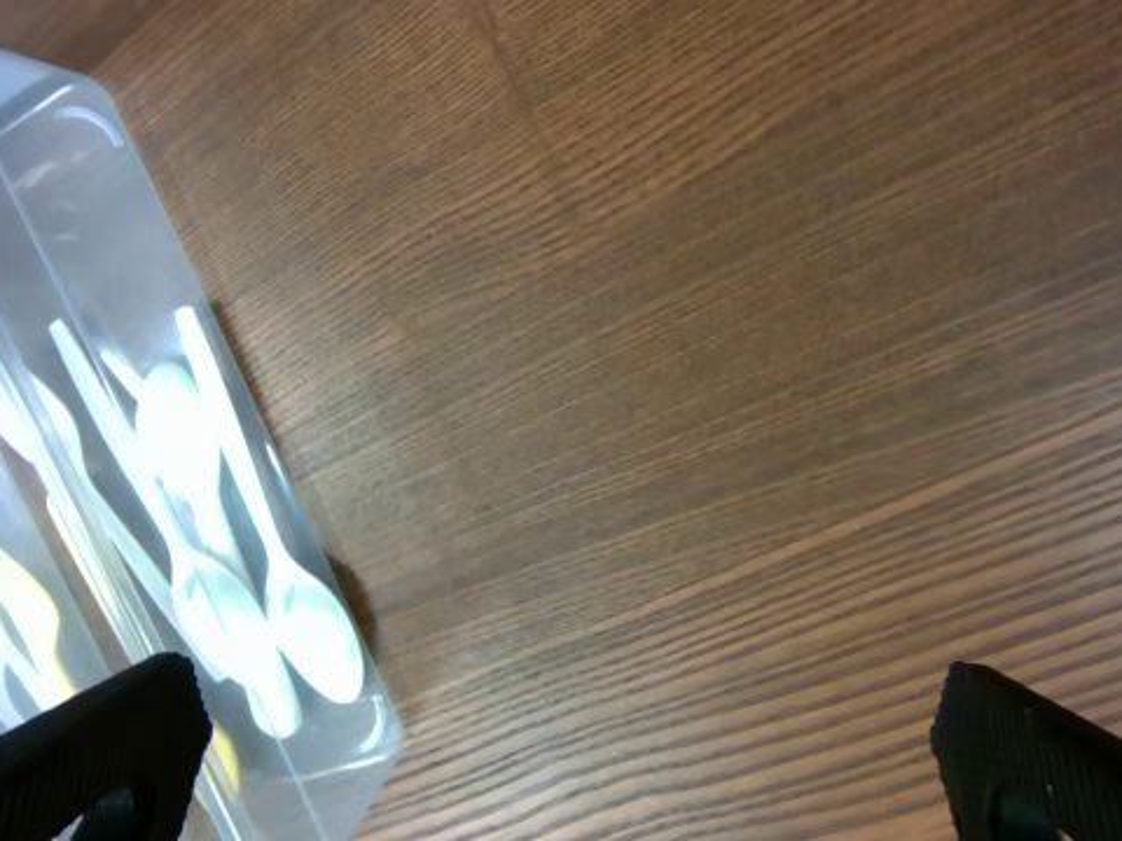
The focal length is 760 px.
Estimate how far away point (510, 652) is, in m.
0.288
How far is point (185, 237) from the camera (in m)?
0.285
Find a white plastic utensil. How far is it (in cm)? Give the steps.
Position in the image: (218, 615)
Edges: (59, 321), (285, 735)
Span in pixels = √((285 − 59)² + (735 − 321)²) = 472 px
Actual span ≈ 19.6 cm
Distance = focal length × actual span ÷ span in pixels = 760 × 19.6 ÷ 472 = 31.6 cm
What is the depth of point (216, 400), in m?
0.294
